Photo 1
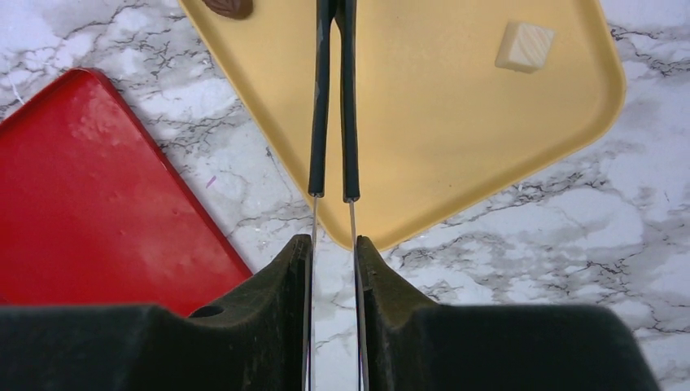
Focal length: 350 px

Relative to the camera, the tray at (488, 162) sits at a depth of 0.25m.
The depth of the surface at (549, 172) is 0.26m.
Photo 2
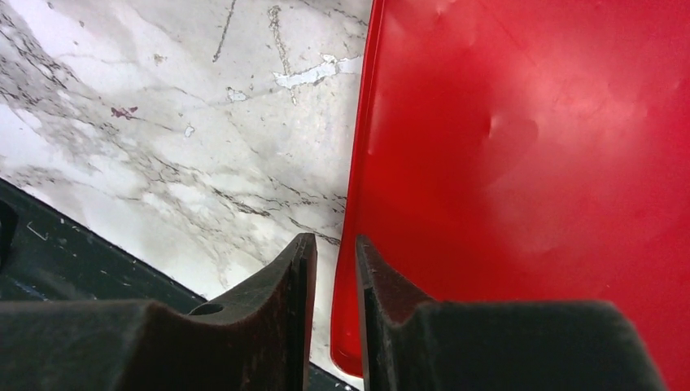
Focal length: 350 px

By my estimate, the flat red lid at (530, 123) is 0.14m from the camera.
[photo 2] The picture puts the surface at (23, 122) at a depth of 0.18m.
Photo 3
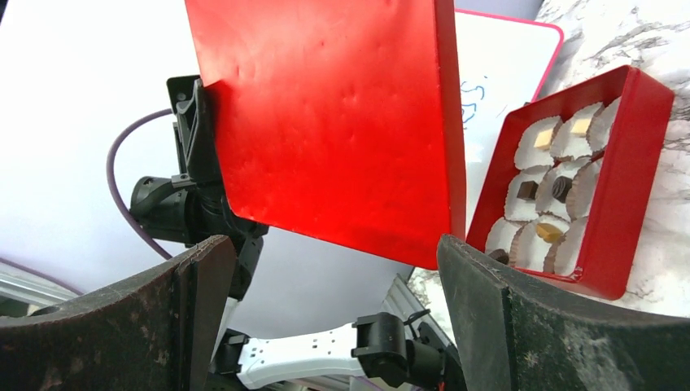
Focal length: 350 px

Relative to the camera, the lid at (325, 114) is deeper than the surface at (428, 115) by 0.04m.
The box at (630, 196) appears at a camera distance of 0.36m.
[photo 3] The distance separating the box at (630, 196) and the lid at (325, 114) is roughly 0.35m.
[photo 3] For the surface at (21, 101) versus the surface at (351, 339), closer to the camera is the surface at (351, 339).
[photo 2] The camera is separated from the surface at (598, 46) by 0.13m.
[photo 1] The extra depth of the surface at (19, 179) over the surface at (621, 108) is 0.04m.
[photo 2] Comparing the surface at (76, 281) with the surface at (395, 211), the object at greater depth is the surface at (76, 281).
